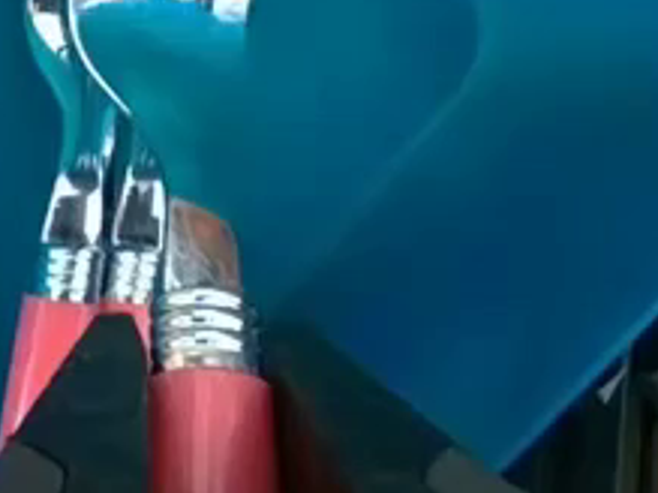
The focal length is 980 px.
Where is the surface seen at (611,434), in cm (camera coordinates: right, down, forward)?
(4.3, 2.9, 16.7)

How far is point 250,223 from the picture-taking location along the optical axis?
207mm

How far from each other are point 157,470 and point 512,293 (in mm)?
117

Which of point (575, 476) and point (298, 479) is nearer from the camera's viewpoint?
point (298, 479)

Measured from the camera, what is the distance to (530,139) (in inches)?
7.85

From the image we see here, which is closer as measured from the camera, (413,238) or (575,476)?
(575,476)

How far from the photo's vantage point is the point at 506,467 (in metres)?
0.166

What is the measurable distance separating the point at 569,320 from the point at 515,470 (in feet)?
0.088

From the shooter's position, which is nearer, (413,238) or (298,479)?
(298,479)

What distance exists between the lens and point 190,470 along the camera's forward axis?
8.0 centimetres

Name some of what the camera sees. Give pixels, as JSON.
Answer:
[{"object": "red-handled fork", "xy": [184, 61]}]

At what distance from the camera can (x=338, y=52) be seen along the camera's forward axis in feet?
0.649

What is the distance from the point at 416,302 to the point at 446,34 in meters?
0.055

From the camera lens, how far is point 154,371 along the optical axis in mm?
89

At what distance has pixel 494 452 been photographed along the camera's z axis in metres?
0.167

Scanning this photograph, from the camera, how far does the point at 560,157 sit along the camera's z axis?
0.190 metres

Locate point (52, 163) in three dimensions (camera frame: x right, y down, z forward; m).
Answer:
(-0.053, -0.016, 0.181)
